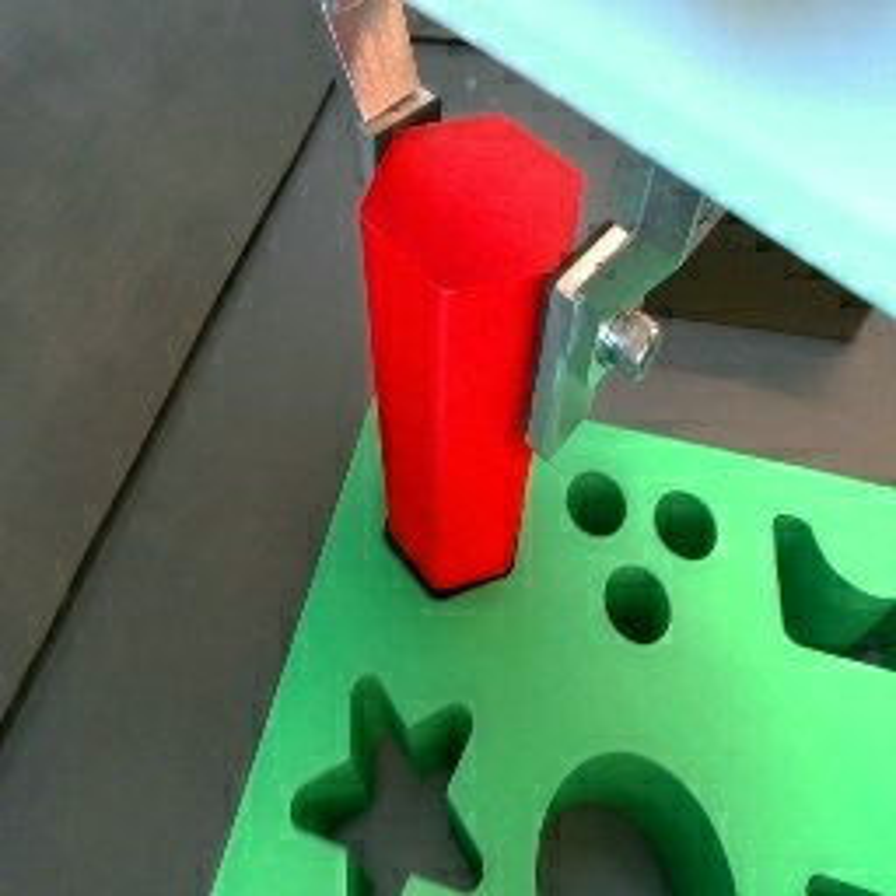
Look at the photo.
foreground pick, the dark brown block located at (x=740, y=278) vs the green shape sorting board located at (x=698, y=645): The green shape sorting board.
